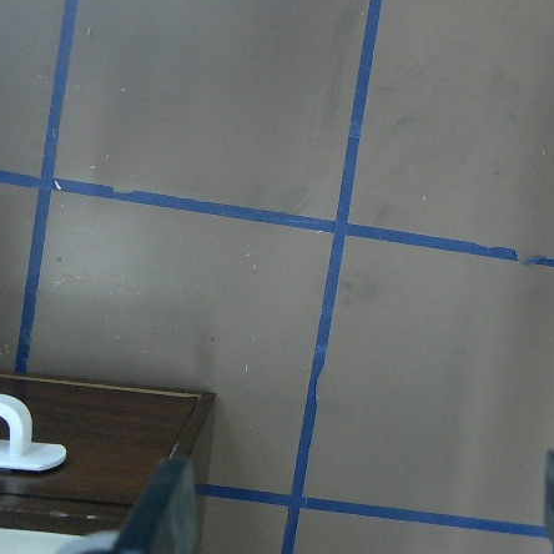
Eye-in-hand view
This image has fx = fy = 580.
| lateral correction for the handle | left |
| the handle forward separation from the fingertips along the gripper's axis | 0.187 m |
